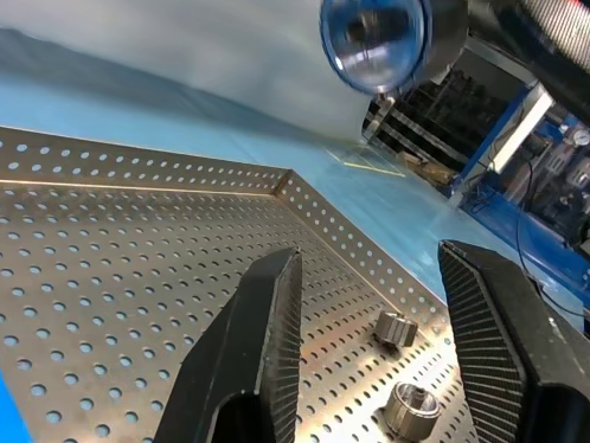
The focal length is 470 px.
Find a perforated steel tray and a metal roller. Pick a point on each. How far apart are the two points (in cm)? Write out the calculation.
Perforated steel tray: at (95, 254), depth ≈ 28.3 cm
Metal roller: at (411, 411), depth ≈ 29.9 cm
Offset in the image plane ≈ 22.1 cm
Depth offset = 29.9 − 28.3 = 1.6 cm
Straight-line distance = √(offset in the image plane² + depth offset²) = √(22.1² + 1.6²) = 22.2 cm
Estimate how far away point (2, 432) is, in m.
0.13
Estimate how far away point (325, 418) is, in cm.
27.3
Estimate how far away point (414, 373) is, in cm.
37.4
